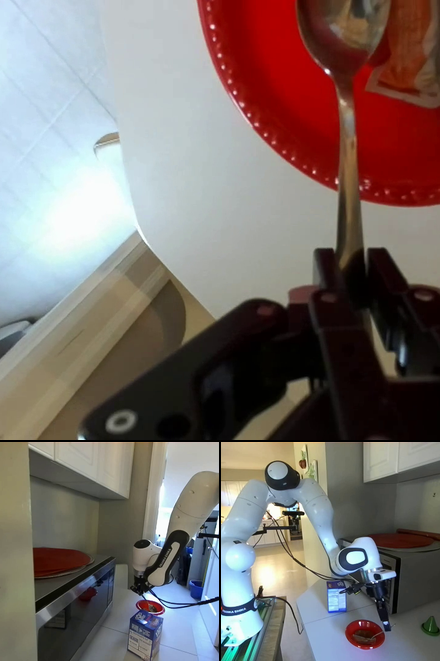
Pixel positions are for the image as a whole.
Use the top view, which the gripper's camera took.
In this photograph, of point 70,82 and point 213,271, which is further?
point 70,82

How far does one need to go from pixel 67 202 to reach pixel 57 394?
3.338 ft

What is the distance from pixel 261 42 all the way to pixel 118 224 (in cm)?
147.1

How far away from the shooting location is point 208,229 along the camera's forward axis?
1.011ft

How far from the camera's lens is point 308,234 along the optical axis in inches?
10.58

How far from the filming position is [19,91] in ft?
4.712

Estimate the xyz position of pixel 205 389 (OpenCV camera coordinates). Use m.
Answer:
(-0.003, 0.035, 0.093)

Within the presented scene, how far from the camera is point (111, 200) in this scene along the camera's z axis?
155.1 centimetres

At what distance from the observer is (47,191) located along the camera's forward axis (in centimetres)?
168.3

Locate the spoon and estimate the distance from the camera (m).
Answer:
[347,140], 0.164 m

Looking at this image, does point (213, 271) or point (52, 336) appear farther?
point (52, 336)

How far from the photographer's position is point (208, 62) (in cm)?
23.4

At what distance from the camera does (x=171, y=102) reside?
26.0 centimetres

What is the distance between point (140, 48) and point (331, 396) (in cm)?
21.8

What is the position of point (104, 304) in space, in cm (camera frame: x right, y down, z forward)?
(-20.9, 15.5, 85.7)

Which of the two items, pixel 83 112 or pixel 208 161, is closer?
pixel 208 161

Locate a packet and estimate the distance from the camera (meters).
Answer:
(410, 55), 0.166 meters

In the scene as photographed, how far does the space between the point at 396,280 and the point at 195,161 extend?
16.9cm

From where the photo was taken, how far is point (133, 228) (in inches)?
62.85
